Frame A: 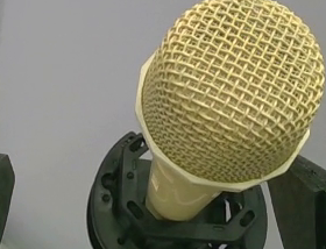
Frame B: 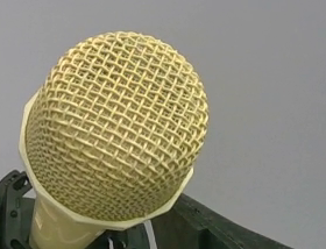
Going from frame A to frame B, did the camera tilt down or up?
up
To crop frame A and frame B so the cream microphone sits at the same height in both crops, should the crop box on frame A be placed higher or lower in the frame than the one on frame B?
higher
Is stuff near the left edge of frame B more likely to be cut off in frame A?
no
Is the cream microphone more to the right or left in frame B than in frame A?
left
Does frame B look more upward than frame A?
yes
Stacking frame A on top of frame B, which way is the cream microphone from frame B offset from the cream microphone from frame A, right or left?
left
